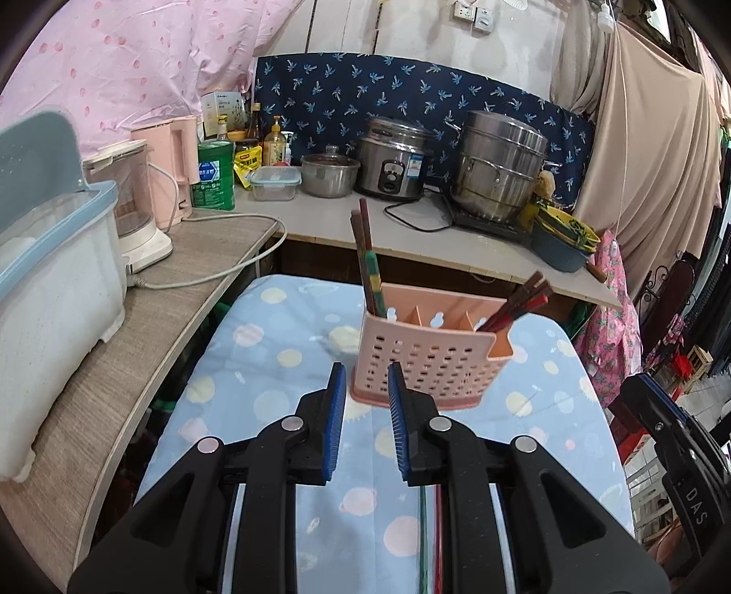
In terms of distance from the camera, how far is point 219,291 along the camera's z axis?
0.392 metres

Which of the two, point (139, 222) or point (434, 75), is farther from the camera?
point (434, 75)

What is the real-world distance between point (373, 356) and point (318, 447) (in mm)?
231

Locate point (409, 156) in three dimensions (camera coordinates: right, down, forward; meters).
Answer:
(0.130, -0.428, 0.778)

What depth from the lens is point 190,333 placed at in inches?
12.63

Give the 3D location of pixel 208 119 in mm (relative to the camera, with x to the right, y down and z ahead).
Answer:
(-563, -630, 734)

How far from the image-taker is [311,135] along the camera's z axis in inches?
40.65

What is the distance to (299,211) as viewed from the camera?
715 millimetres

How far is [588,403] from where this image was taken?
0.364 metres

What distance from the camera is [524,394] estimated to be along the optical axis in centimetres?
38.0

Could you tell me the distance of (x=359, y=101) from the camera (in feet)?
2.964

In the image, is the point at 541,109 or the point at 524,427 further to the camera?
the point at 541,109

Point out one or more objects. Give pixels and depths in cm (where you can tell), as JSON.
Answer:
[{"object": "pink perforated utensil holder", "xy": [425, 352], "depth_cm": 28.3}, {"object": "blender", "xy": [137, 215], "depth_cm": 41.7}, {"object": "white dish box", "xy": [50, 293]}, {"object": "pink kettle", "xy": [174, 169]}, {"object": "rice cooker", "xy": [393, 160], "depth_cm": 78.2}, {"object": "blue planet-print table cover", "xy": [283, 366], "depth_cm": 37.3}]

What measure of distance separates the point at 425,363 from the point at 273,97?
1.182 metres

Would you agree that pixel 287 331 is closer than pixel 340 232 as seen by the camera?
Yes

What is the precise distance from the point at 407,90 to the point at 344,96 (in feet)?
0.803

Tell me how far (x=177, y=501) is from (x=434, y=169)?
1.218 m

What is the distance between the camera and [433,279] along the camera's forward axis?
76.9cm
